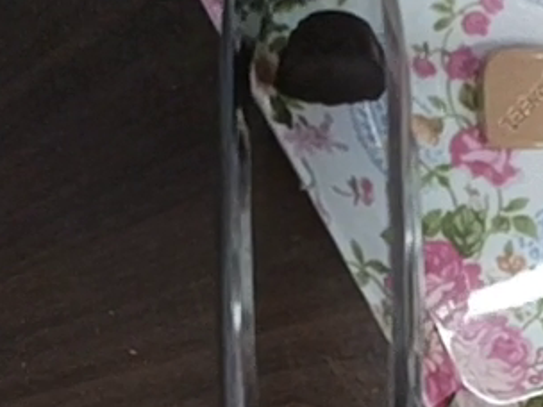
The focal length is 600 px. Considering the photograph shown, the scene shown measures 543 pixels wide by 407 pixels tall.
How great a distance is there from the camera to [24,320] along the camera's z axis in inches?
8.97

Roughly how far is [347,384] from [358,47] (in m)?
0.109

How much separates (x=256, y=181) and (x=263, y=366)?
0.064 metres

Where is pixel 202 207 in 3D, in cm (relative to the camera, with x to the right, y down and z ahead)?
(-2.2, 0.1, 19.2)

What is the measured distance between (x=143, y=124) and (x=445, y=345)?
0.117 meters

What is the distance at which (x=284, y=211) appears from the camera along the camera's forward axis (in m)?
0.184

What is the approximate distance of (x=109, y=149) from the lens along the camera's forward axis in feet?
0.646

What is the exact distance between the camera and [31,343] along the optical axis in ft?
0.754

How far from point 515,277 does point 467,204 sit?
26 millimetres

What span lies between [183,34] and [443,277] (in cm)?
10.7

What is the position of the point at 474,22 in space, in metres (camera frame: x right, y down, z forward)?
(0.053, -0.048, 0.148)

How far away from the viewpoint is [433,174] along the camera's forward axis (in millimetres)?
161

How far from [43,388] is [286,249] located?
129 millimetres

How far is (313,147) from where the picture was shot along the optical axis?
161 mm

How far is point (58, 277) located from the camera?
21.7 centimetres

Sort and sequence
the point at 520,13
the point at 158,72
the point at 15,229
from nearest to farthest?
the point at 520,13 < the point at 158,72 < the point at 15,229

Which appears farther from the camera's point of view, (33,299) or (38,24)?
(33,299)

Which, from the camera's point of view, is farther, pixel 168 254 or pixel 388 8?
pixel 168 254

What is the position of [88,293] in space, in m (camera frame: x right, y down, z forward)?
(-0.068, 0.033, 0.214)

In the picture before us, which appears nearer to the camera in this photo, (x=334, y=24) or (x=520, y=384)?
(x=334, y=24)

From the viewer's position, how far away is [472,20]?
14.8cm

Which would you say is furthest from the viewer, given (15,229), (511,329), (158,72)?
(15,229)

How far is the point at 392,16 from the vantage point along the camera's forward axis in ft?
0.493
